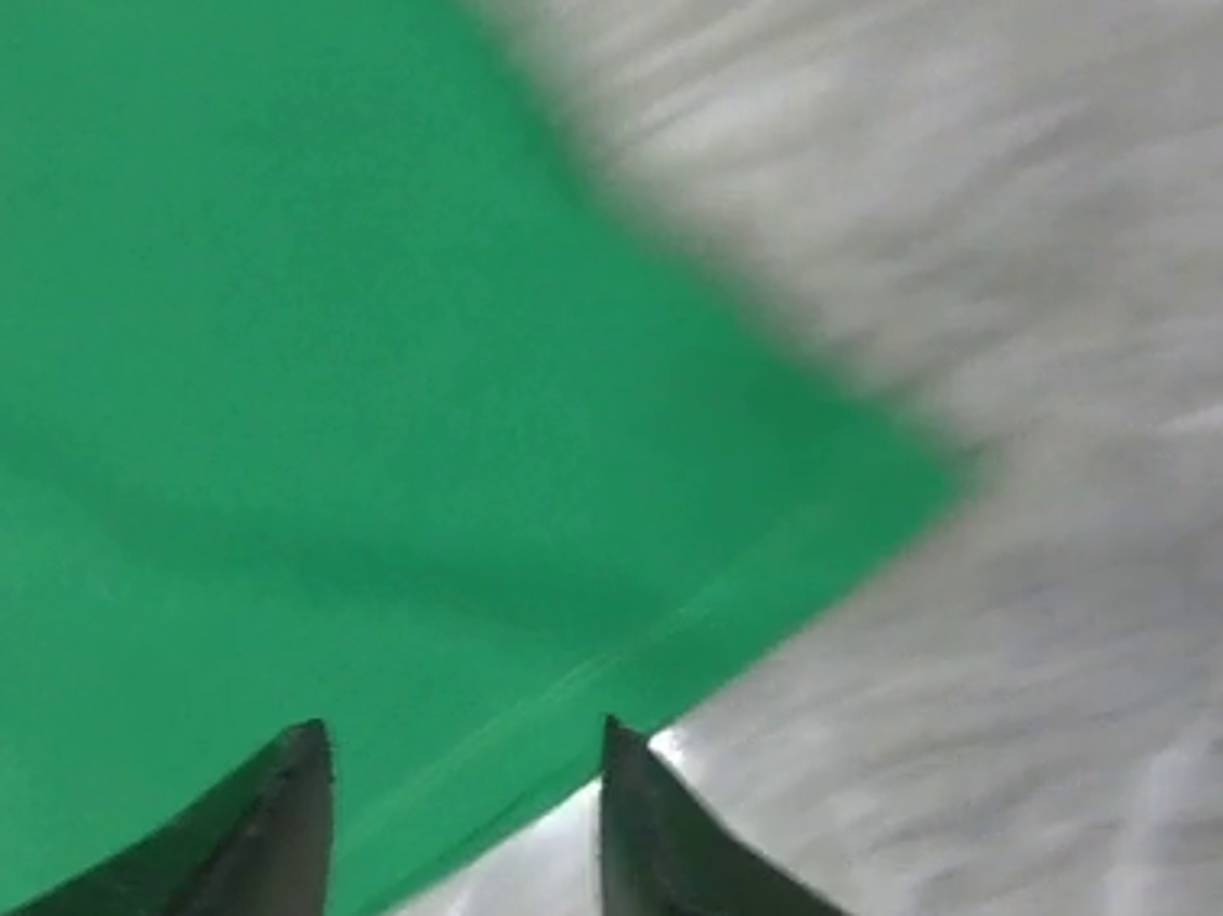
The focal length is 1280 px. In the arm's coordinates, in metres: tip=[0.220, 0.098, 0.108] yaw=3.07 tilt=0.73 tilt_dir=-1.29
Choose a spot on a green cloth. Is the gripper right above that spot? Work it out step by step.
Green cloth: pixel (50, 341)
Spot straight below the gripper: (638, 600)
Gap right in the image ≈ -0.126 m
Gap up in the image ≈ 0.050 m
Image right, in the arm's axes = (cos(yaw), sin(yaw)) = (cos(3.07), sin(3.07)) = (-0.997, 0.072)
Image up, in the arm's axes = (-sin(yaw), cos(yaw)) = (-0.072, -0.997)
Move = gap right · image right + gap up · image up = -0.126 · (-0.997, 0.072) + 0.050 · (-0.072, -0.997) = (0.122, -0.059) m
New position = tip + move = (0.220, 0.098) + (0.122, -0.059) = (0.342, 0.039) m
Distance to move = √(0.122² + (-0.059)²) = 0.136 m
Lined up (within 0.02 m)? 0.136 ≥ 0.02, so no
